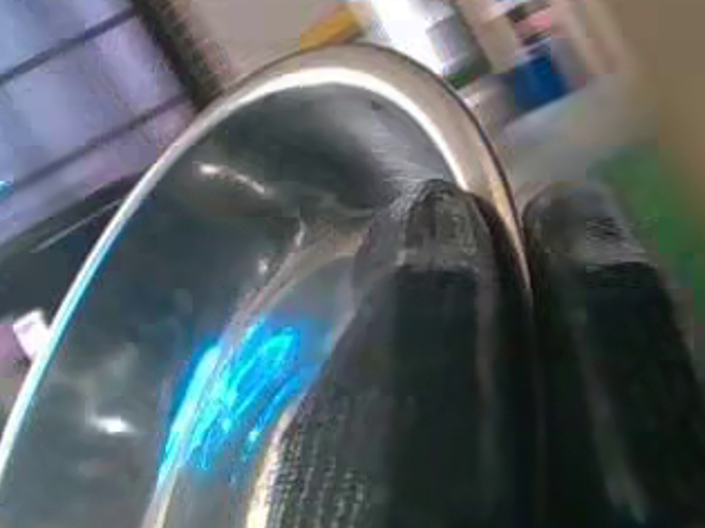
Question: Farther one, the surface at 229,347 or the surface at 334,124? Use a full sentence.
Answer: Looking at the surface at 229,347 and the surface at 334,124, the one further back is the surface at 229,347.

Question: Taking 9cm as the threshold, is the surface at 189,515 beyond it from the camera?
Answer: Yep

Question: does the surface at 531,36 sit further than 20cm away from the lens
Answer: Yep

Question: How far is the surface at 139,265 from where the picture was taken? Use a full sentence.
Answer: The surface at 139,265 sits 19.8cm from the camera.

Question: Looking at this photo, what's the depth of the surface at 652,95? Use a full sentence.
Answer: The camera depth at the surface at 652,95 is 50.3cm.

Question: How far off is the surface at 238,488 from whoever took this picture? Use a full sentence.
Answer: The surface at 238,488 sits 18.9cm from the camera.

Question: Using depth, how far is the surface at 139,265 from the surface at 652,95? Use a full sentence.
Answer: The 3D distance between the surface at 139,265 and the surface at 652,95 comes to 38.8cm.

